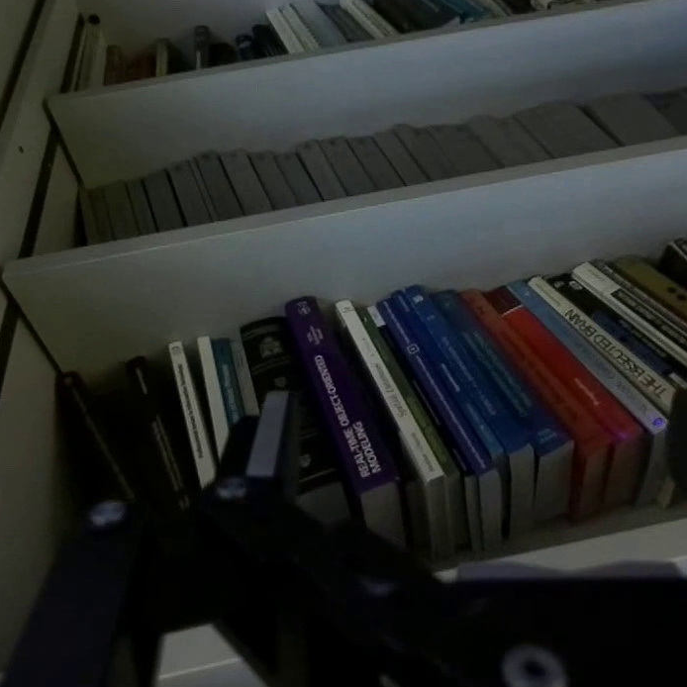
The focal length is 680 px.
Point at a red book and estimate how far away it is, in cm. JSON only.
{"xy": [553, 358], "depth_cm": 74.6}
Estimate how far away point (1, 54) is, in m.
0.845
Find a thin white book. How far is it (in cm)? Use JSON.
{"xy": [426, 487], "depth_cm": 64.1}
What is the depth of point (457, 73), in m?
0.995
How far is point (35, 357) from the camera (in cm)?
71.9
